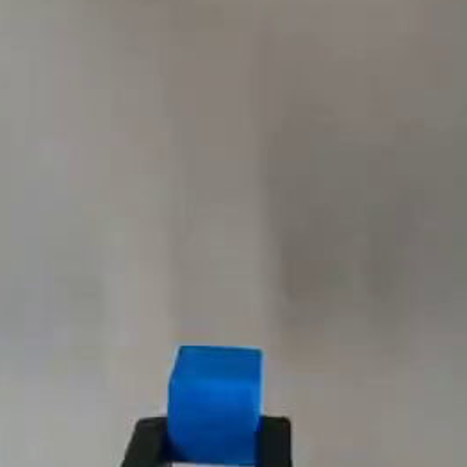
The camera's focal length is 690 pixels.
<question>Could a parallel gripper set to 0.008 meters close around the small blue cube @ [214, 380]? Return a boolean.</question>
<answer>False</answer>
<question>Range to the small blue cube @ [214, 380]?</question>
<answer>The camera is 140 millimeters from the small blue cube @ [214, 380].</answer>
